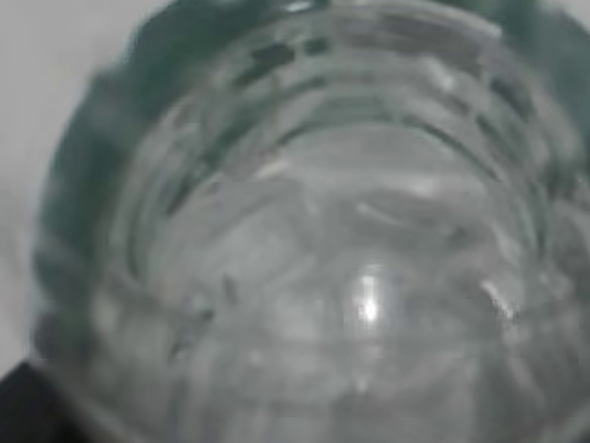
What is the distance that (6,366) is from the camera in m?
0.164

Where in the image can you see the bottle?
[353,282]

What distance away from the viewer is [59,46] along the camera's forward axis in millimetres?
214

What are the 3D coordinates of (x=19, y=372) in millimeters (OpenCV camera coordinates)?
(-28, 15, 95)

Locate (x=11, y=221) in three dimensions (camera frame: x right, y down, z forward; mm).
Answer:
(-55, 0, 181)

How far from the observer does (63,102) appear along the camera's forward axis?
0.202m

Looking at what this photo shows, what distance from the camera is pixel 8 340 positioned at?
0.545ft

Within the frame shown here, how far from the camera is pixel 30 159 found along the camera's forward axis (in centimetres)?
19.2

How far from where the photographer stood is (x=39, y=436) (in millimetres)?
83

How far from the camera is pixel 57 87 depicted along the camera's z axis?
20.6 cm

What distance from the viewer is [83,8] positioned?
22.3cm
